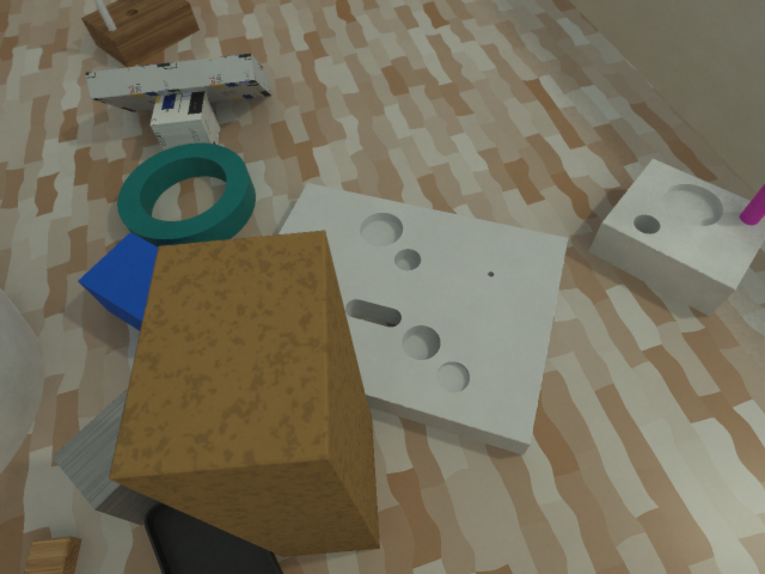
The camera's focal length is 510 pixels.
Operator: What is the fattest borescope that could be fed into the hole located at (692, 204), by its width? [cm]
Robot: approx. 4.2cm
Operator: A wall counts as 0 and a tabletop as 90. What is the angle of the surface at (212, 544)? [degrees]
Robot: approx. 90°
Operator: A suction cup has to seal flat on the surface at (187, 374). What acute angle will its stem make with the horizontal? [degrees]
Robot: approx. 90°
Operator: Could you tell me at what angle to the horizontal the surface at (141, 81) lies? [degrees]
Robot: approx. 45°
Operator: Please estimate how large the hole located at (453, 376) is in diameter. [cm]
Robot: approx. 2.2cm
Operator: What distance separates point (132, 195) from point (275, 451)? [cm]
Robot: approx. 38.4cm
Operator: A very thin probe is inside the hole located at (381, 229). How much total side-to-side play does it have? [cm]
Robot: approx. 3.5cm
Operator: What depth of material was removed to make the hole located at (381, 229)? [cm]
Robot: approx. 0.9cm
